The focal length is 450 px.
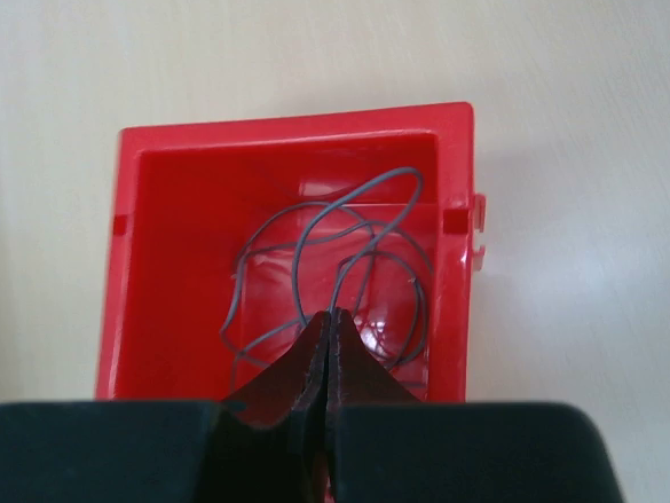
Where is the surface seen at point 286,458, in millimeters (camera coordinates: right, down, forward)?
(-5, 23, 49)

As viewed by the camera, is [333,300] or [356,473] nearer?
[356,473]

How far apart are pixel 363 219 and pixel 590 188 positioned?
95mm

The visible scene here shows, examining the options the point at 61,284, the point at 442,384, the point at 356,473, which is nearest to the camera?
the point at 356,473

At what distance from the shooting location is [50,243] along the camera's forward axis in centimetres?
26.5

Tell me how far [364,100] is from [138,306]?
5.47 inches

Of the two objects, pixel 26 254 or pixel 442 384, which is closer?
pixel 442 384

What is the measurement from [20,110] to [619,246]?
341 mm

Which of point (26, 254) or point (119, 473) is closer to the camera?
point (119, 473)

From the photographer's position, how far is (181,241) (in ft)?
0.564

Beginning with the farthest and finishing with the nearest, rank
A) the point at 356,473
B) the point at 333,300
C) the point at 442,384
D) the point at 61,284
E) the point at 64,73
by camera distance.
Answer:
the point at 64,73 → the point at 61,284 → the point at 333,300 → the point at 442,384 → the point at 356,473

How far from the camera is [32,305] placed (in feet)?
0.863

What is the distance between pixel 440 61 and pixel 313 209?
0.299 ft

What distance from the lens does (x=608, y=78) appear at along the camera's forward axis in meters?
0.188

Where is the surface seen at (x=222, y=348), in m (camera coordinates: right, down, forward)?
(-0.049, 0.042, 0.197)

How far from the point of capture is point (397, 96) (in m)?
0.215

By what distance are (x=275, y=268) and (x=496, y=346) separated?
0.103 meters

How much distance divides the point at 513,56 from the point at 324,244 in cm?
11.9

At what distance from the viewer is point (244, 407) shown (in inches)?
2.87

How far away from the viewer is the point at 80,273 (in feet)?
0.840

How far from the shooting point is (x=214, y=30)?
252 mm

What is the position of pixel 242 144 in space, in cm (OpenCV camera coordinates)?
(-2.9, -3.4, 14.5)

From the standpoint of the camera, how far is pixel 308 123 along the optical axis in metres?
0.139
